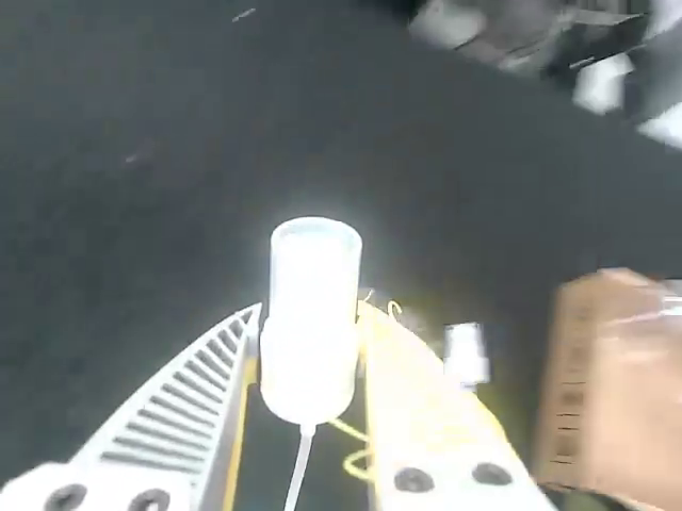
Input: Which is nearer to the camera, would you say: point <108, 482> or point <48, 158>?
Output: Point <108, 482>
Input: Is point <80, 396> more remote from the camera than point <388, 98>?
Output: No
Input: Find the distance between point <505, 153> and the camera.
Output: 17.6 inches
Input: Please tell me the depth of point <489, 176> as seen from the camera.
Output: 17.1 inches
